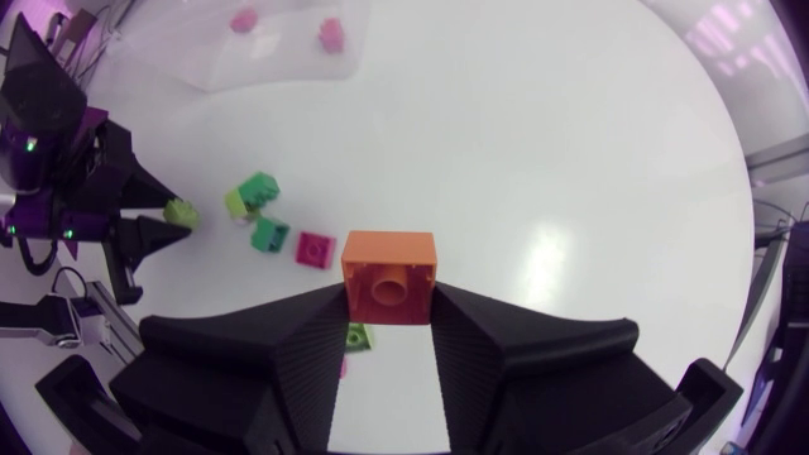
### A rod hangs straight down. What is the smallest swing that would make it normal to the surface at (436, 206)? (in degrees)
Roughly 0 deg.

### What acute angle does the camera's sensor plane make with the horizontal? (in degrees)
Roughly 4 deg.

